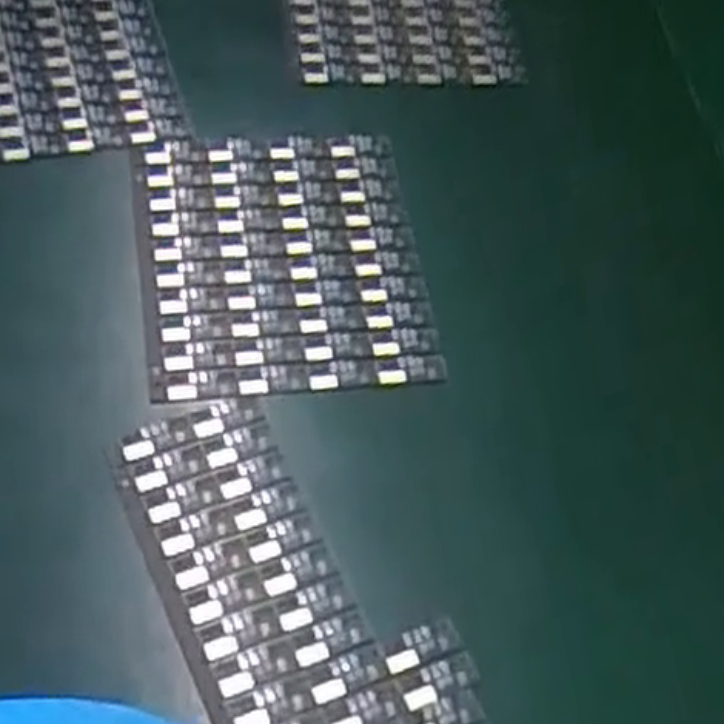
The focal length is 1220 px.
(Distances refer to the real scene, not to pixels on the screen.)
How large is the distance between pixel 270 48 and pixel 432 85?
0.062 m

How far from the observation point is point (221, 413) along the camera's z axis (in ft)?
1.112

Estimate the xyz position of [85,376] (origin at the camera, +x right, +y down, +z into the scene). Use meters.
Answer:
(-0.077, 0.004, 0.341)

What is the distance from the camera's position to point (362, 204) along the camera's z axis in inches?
15.34

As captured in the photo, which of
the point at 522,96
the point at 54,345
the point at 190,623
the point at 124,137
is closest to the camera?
the point at 190,623

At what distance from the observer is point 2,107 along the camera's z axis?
1.322 feet

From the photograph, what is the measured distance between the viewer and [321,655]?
11.79 inches

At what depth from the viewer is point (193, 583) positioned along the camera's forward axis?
0.308 metres

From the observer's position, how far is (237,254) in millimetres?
373

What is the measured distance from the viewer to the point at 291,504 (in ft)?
1.066

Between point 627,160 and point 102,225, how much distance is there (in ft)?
0.611

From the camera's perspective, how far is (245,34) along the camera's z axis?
463 millimetres

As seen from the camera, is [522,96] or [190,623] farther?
[522,96]

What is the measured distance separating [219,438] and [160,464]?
0.057 ft

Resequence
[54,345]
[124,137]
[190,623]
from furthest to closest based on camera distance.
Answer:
[124,137]
[54,345]
[190,623]

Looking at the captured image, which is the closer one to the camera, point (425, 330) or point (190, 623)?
point (190, 623)

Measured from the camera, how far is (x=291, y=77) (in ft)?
1.400

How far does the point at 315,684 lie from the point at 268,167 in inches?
6.82

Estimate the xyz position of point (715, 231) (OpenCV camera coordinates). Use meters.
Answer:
(0.126, -0.046, 0.438)

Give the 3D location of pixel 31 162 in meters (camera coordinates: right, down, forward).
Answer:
(-0.105, -0.063, 0.393)

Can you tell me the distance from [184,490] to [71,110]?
151mm

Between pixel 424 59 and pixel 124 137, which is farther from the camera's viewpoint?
pixel 424 59

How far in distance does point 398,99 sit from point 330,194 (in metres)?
0.058
